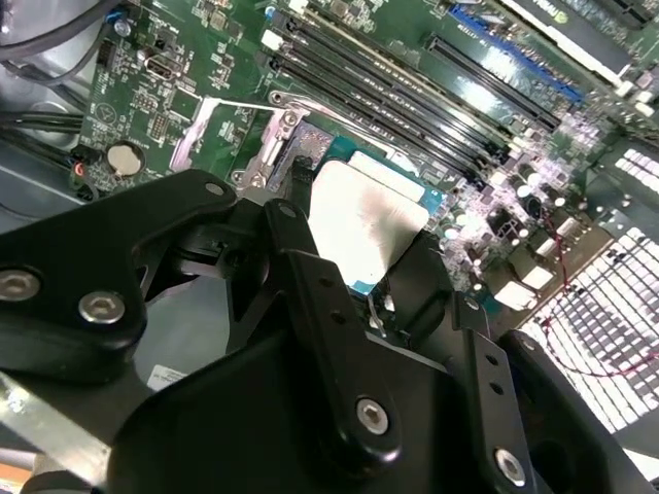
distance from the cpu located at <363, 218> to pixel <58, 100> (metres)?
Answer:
0.226
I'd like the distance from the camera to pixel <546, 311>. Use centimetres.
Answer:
26.6
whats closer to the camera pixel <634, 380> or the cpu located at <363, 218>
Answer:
cpu located at <363, 218>
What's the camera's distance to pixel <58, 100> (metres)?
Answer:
0.252
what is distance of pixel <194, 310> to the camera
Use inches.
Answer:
9.8
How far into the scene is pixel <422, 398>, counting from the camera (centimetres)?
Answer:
7.9
